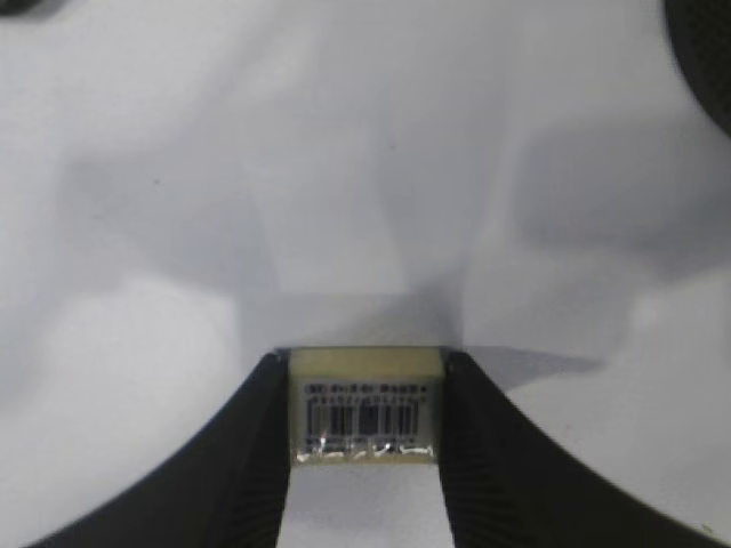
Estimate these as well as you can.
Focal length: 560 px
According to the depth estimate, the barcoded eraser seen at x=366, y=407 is 11.0 cm from the camera.
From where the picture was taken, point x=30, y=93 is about 10.3 cm away.
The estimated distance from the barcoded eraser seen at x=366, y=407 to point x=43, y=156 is 7.8 cm.
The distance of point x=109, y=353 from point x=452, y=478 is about 7.5 cm.
